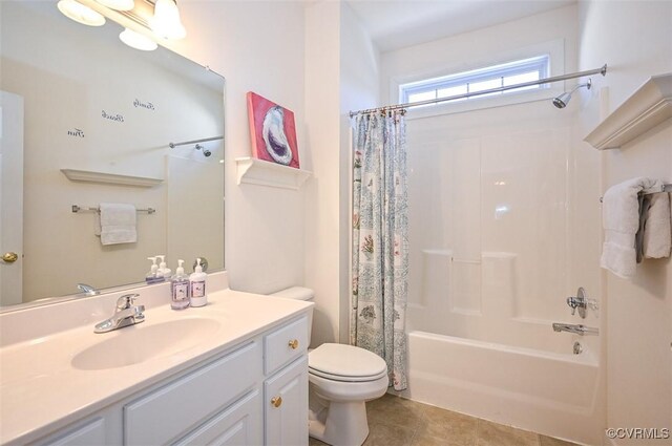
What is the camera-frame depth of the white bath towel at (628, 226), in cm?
105.8
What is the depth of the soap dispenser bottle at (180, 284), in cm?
116.6
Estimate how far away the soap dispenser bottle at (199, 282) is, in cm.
119.7
